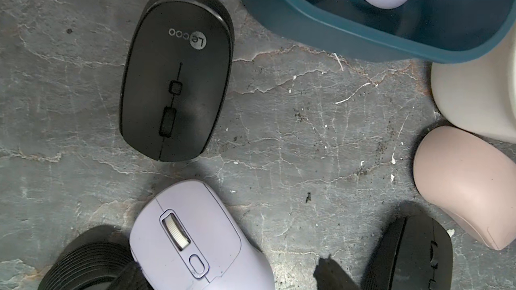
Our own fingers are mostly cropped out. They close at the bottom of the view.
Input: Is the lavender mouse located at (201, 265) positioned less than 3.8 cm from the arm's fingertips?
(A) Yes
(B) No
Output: B
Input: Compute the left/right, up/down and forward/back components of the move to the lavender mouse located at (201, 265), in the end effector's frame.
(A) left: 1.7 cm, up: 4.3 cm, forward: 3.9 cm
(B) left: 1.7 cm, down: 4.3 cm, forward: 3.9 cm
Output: B
